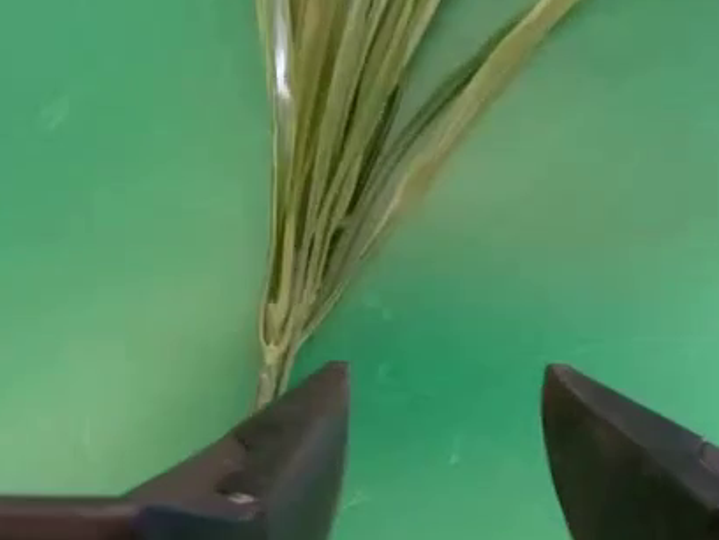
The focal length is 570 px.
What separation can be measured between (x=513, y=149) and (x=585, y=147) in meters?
0.020

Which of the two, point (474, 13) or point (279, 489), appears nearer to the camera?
point (279, 489)

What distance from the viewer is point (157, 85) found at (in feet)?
0.499

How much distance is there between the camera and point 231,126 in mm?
151

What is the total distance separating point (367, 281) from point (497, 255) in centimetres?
3.6

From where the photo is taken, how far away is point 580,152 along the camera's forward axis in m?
0.151

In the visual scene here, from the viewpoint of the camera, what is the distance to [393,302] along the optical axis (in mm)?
152

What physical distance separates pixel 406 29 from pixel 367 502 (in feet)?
0.404

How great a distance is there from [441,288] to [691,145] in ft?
0.255

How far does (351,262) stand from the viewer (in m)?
0.149

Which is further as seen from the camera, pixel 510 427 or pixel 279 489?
pixel 510 427

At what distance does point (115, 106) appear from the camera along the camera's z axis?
0.499ft

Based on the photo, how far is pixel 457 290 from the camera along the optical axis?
15.2cm

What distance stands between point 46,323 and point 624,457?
0.466 ft

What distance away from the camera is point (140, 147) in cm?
15.2

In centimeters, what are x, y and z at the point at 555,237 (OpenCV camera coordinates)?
(5.3, -0.9, 15.1)

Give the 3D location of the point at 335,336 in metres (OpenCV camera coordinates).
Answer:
(-0.006, 0.018, 0.153)

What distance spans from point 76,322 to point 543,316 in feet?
0.405

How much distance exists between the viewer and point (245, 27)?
15.2 centimetres

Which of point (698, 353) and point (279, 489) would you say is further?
point (698, 353)

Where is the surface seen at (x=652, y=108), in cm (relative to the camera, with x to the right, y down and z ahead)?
(7.9, -4.3, 15.1)
